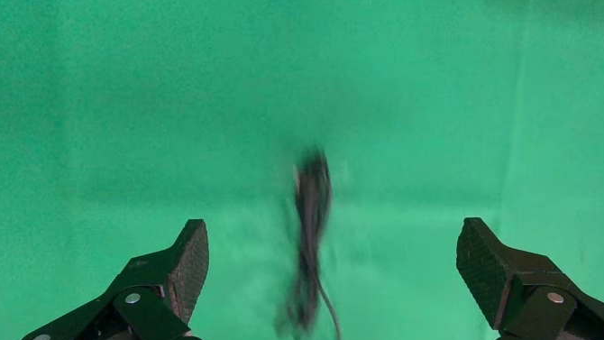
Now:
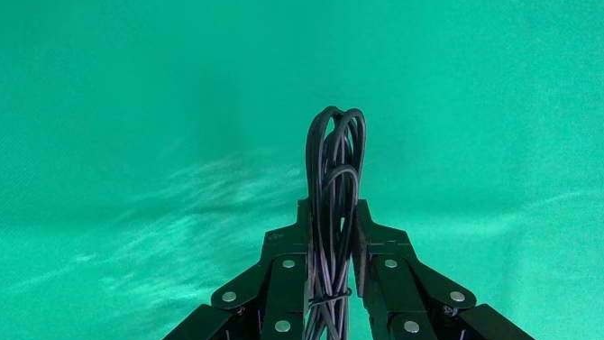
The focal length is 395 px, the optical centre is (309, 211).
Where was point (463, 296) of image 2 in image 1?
on the gripper
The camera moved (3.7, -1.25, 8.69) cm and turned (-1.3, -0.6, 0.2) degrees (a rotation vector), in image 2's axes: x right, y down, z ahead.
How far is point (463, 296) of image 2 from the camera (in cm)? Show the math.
Same point in image 1: it moves with the camera, so can't triangulate
Estimated depth ≈ 9.9 cm
